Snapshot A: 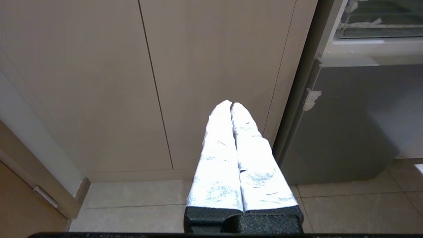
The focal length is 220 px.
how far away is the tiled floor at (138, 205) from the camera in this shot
Around 45.0 in
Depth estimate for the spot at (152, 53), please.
Around 27.6 in
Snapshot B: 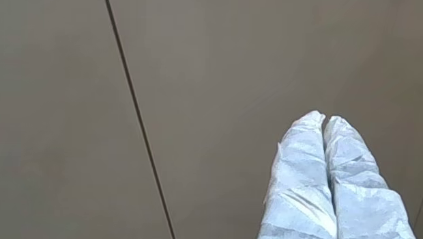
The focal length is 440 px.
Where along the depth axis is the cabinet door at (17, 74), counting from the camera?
Around 23.8 in
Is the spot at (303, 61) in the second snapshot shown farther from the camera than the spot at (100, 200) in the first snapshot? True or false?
False
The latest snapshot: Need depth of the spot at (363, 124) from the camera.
Around 24.9 in
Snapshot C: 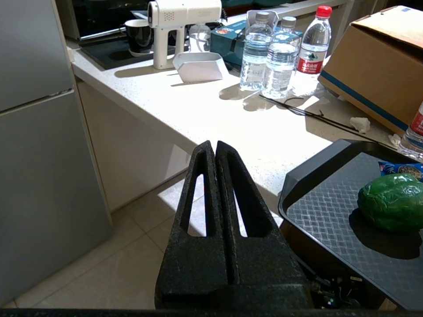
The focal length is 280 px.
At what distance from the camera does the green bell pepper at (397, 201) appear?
Around 16.8 in
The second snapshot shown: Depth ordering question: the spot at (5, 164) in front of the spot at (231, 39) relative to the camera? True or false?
False
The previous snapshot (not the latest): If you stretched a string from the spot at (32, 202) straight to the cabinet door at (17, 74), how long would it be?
Around 10.1 in
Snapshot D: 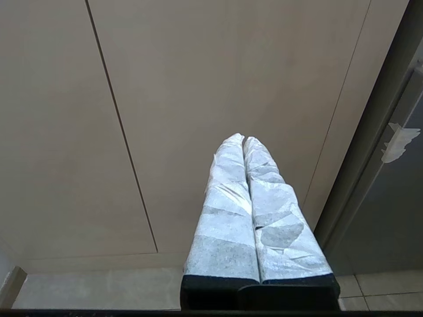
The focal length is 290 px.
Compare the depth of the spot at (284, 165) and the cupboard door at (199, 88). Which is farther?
The spot at (284, 165)
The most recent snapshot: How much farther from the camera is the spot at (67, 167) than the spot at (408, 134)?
Around 4.8 in
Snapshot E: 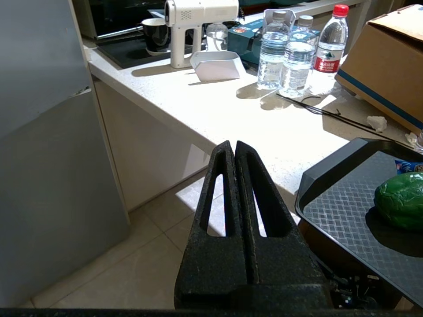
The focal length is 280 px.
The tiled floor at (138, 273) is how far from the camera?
Around 49.4 in
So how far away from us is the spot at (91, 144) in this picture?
Around 38.7 in
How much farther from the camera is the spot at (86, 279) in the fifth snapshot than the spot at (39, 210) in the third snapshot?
10.1 in
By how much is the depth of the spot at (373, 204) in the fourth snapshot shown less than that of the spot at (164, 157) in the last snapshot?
27.1 in
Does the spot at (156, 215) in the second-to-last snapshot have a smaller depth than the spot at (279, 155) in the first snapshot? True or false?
True
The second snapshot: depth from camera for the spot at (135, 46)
Around 22.5 in
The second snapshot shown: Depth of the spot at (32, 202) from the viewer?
Around 30.3 in
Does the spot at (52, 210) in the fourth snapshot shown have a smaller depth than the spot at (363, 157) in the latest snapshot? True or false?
False
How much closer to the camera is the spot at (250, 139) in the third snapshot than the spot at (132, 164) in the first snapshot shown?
20.1 in
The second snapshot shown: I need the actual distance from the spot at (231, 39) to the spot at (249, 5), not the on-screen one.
Around 1.9 in
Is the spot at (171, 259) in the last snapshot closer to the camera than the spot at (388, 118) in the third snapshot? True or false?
False
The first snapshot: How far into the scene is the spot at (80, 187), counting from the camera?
Around 44.4 in
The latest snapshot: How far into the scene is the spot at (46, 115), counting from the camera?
Around 32.8 in
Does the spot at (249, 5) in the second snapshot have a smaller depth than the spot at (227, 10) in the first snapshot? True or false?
True
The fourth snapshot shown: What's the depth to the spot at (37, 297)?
Around 38.3 in
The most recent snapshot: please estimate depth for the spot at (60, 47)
Around 30.6 in
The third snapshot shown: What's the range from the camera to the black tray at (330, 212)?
Around 18.2 in
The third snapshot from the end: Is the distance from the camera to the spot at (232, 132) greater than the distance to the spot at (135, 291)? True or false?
False
